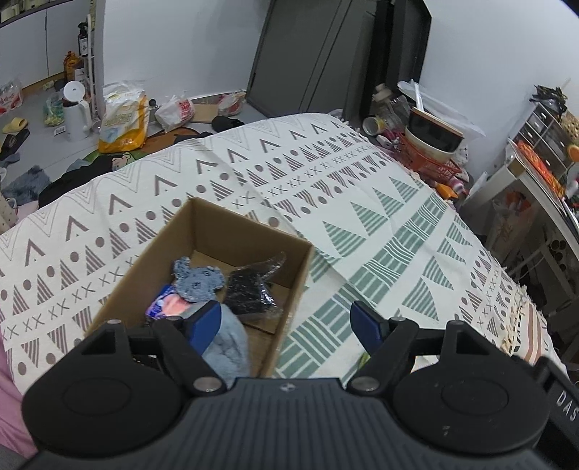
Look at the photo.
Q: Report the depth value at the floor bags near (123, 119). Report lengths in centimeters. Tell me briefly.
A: The range from the camera to the floor bags near (123, 119) is 90.8 centimeters.
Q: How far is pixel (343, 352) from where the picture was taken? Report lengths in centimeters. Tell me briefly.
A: Pixel (343, 352) sits 30.7 centimeters from the camera.
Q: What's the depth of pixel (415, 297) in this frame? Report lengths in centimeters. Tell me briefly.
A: Measured from the camera, pixel (415, 297) is 37.5 centimeters away.
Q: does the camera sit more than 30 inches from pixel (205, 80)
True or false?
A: True.
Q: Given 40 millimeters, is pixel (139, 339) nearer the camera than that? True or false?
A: False.
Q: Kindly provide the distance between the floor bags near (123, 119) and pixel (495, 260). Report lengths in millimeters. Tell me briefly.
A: Going straight from the floor bags near (123, 119) to pixel (495, 260) covers 1398 millimeters.
